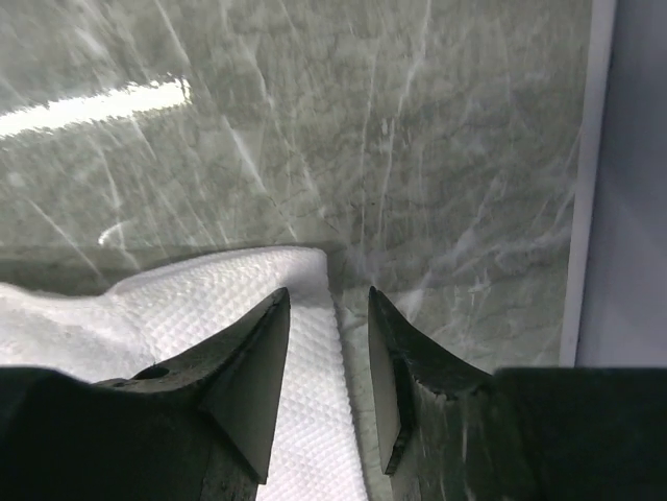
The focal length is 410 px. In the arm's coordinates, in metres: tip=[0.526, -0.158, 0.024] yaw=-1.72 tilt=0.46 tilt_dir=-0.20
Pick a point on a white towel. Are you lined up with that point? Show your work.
White towel: pixel (107, 336)
Where the gripper would land: (327, 288)
Gap right in the image ≈ -0.084 m
Gap up in the image ≈ -0.015 m
Image right, in the arm's axes = (cos(yaw), sin(yaw)) = (cos(-1.72), sin(-1.72)) = (-0.149, -0.989)
Image up, in the arm's axes = (-sin(yaw), cos(yaw)) = (0.989, -0.149)
Move = gap right × image right + gap up × image up = -0.084 × (-0.149, -0.989) + (-0.015) × (0.989, -0.149) = (-0.002, 0.085) m
Goal = tip + move = (0.526, -0.158) + (-0.002, 0.085) = (0.524, -0.073) m
Length of the move = √((-0.002)² + 0.085²) = 0.085 m
Lined up (within 0.02 m)? 0.085 ≥ 0.02, so no
